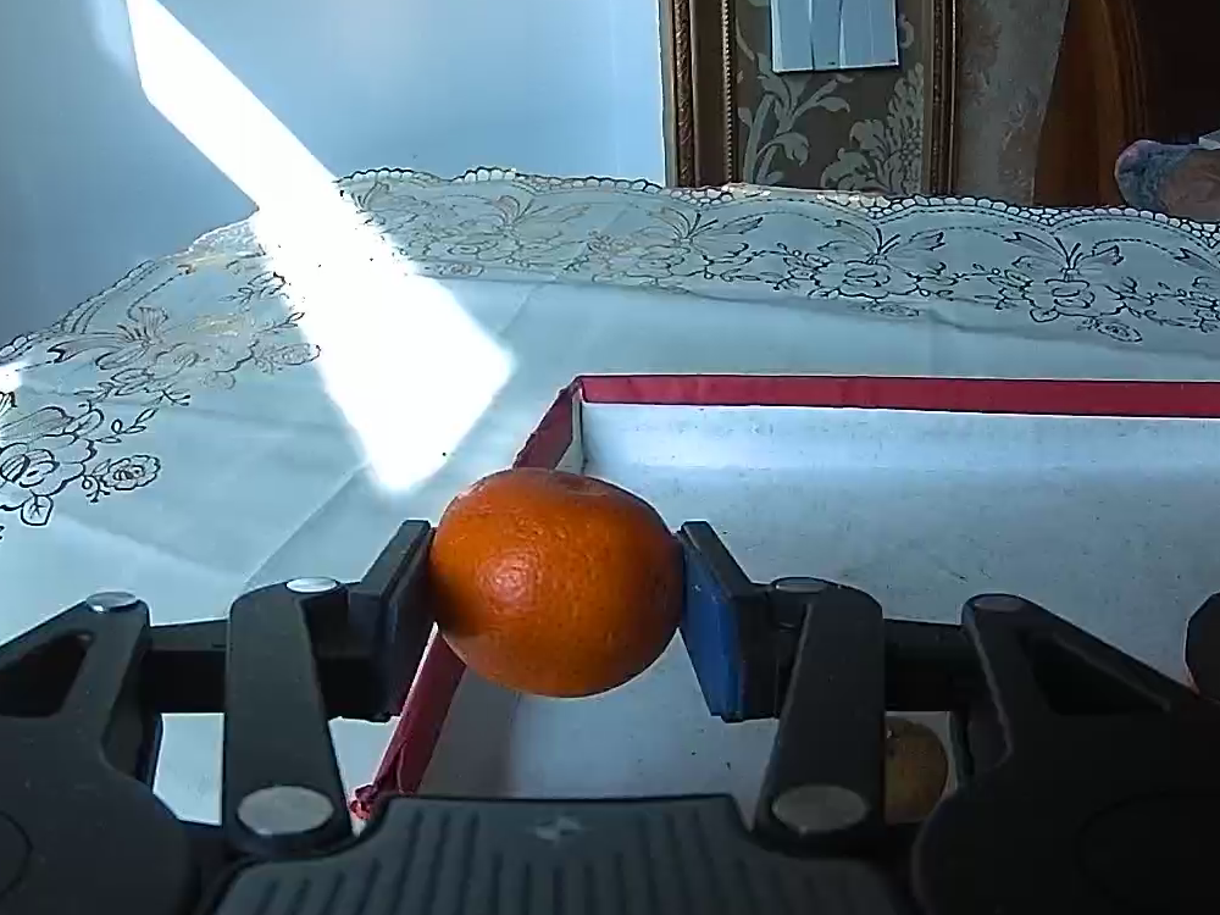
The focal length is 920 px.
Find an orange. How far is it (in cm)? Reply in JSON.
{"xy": [554, 576], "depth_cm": 12.6}
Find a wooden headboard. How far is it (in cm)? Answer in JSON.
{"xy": [1198, 15], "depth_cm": 109.9}
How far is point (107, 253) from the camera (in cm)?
79.4
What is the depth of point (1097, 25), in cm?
101.7
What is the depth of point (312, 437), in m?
0.354
